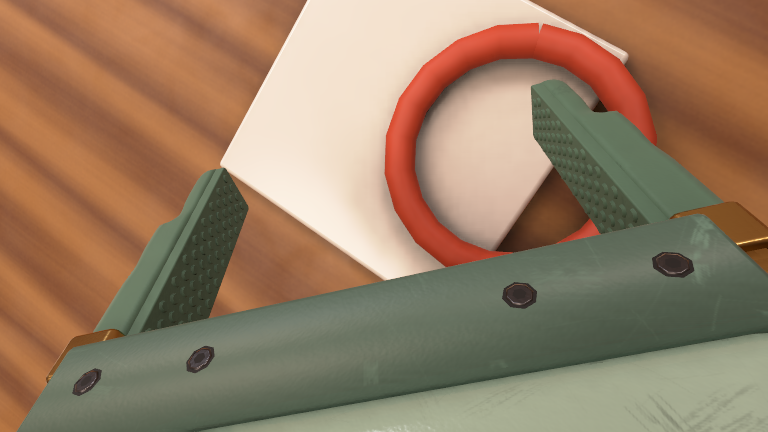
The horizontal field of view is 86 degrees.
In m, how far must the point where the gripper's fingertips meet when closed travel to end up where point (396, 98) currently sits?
0.08

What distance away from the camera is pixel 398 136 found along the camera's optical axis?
20.4 cm

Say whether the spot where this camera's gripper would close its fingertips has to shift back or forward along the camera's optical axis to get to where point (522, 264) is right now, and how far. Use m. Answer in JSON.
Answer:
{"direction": "back", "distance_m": 0.088}

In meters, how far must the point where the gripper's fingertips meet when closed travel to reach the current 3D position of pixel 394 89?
0.08

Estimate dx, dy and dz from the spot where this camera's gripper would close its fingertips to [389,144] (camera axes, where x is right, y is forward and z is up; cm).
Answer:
(0.5, 5.5, 1.2)

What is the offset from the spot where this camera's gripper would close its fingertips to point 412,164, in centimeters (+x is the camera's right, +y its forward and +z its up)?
(1.7, 5.7, 0.2)

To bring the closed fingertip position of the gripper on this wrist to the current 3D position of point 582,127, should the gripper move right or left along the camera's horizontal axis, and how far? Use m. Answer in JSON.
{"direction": "right", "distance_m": 0.055}

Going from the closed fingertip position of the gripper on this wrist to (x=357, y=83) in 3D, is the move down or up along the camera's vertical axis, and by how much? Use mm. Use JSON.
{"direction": "up", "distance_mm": 48}

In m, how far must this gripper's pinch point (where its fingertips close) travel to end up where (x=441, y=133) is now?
0.07

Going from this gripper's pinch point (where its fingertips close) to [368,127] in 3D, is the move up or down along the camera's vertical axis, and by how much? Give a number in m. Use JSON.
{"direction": "up", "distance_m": 0.024}

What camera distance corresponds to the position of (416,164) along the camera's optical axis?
21.8 centimetres

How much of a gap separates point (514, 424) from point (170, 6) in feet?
0.97

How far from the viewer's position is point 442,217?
0.22 meters

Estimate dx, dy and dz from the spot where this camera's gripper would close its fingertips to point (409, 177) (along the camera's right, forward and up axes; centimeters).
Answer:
(1.5, 5.4, -0.4)

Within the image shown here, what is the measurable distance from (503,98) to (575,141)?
10.6 centimetres

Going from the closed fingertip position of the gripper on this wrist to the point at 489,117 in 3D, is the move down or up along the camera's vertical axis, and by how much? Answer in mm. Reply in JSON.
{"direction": "up", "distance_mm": 26}

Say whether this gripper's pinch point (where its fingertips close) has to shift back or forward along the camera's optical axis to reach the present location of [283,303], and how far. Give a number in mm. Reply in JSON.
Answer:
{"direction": "back", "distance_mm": 80}

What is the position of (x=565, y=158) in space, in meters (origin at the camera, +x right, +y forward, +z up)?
(0.053, 0.120, 0.017)

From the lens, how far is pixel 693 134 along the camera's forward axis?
0.20m

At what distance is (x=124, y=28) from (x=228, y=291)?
180 millimetres
